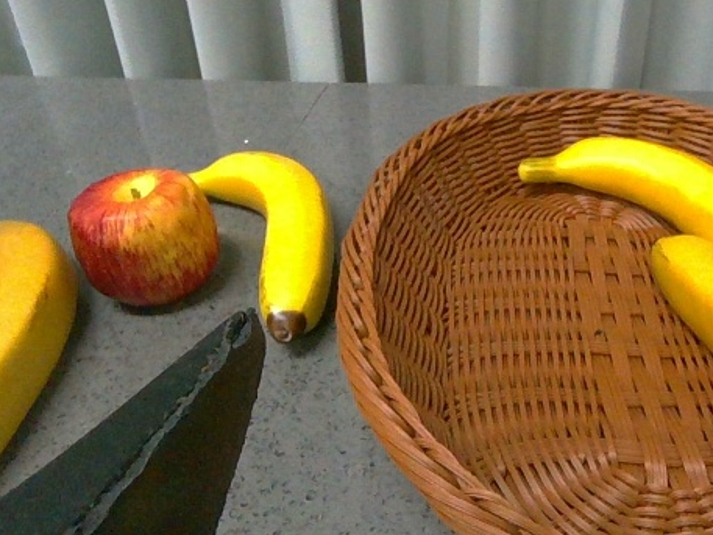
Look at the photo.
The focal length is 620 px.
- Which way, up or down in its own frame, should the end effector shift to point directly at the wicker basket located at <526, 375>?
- Shift down.
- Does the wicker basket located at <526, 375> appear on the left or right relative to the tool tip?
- Right for the wicker basket located at <526, 375>.
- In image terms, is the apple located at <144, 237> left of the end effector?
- Yes
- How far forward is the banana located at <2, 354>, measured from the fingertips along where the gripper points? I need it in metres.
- About 0.115 m along the axis.
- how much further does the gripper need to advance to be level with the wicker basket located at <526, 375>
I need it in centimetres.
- The wicker basket located at <526, 375>: 12.5 cm.
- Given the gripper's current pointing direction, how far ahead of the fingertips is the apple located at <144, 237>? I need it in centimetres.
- 18.0 cm from the fingertips.
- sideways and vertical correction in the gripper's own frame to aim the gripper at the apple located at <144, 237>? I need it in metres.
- To center the apple located at <144, 237> on the tool axis, the gripper moves 0.161 m left and 0.110 m down.
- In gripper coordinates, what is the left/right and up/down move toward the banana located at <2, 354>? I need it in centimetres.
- The gripper should go 19.8 cm left and 12.5 cm down.
